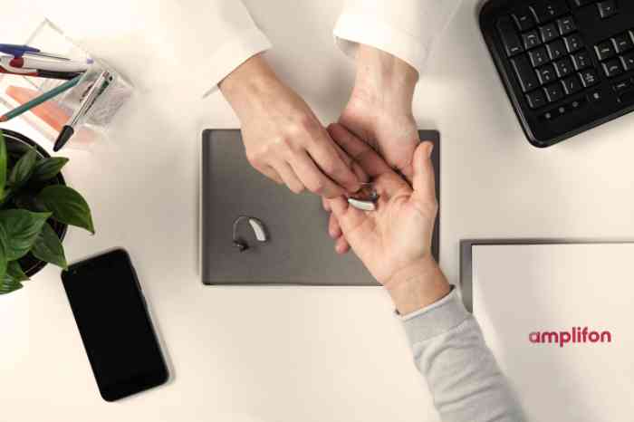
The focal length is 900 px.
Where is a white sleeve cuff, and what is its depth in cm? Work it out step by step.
Location: (379, 39)
Edges: (335, 24), (427, 53)
Apparent size = sqrt((427 - 335)^2 + (53 - 24)^2) = 96 px
True size ≈ 9.5 cm
Depth = focal length * true size / apparent size = 900 * 9.5 / 96 = 89.1 cm
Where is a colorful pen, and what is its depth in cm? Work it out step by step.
Location: (45, 64)
Edges: (2, 61), (88, 67)
Apparent size = sqrt((88 - 2)^2 + (67 - 61)^2) = 86 px
True size ≈ 8.0 cm
Depth = focal length * true size / apparent size = 900 * 8.0 / 86 = 83.7 cm
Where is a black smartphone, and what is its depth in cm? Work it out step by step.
Location: (114, 325)
Edges: (92, 258), (136, 392)
Apparent size = sqrt((136 - 92)^2 + (392 - 258)^2) = 141 px
True size ≈ 14.8 cm
Depth = focal length * true size / apparent size = 900 * 14.8 / 141 = 94.5 cm
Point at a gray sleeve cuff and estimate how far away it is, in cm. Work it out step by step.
Location: (435, 319)
Edges: (406, 333), (464, 305)
Apparent size = sqrt((464 - 406)^2 + (333 - 305)^2) = 64 px
True size ≈ 6.3 cm
Depth = focal length * true size / apparent size = 900 * 6.3 / 64 = 88.6 cm
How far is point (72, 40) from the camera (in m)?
0.925
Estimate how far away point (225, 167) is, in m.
0.936
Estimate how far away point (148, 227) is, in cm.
94.5
